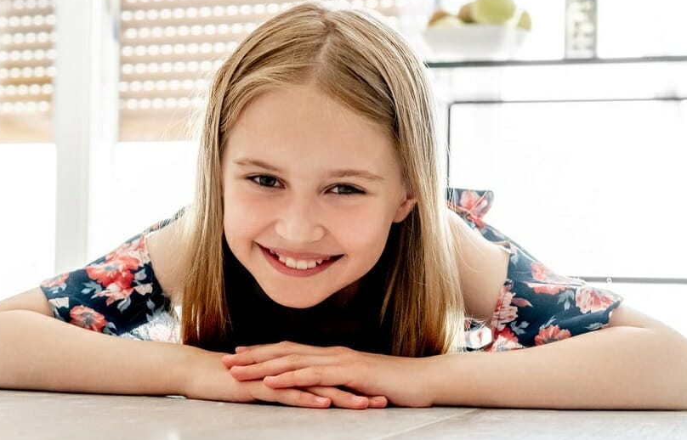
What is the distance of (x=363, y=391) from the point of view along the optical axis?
0.99m

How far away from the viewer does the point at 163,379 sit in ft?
3.40

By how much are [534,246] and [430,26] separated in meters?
0.64

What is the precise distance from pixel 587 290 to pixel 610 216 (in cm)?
147

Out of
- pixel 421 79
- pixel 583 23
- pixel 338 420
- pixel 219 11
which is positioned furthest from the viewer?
pixel 219 11

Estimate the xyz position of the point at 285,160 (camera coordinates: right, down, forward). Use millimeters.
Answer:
(-57, -58, 971)

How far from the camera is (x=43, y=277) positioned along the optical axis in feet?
9.77

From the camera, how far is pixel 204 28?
9.71 ft

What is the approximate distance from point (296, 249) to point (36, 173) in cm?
219

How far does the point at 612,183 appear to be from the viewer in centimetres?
254

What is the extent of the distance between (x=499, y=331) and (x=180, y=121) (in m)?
1.92

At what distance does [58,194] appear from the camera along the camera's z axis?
286 centimetres

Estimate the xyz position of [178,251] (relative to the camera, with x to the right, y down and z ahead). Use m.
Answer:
(-0.19, 0.04, 1.17)

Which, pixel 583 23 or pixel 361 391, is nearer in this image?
pixel 361 391

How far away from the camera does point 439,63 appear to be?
2.18 meters

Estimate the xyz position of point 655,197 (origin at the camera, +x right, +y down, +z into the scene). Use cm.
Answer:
(76, -6, 250)

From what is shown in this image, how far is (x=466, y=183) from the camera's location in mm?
2443

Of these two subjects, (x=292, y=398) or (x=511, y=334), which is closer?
(x=292, y=398)

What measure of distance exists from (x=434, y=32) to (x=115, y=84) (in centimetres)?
115

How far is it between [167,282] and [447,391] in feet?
1.23

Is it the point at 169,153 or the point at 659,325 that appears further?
the point at 169,153

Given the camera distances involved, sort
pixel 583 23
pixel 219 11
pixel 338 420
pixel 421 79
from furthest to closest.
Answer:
pixel 219 11
pixel 583 23
pixel 421 79
pixel 338 420

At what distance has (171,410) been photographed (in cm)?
96
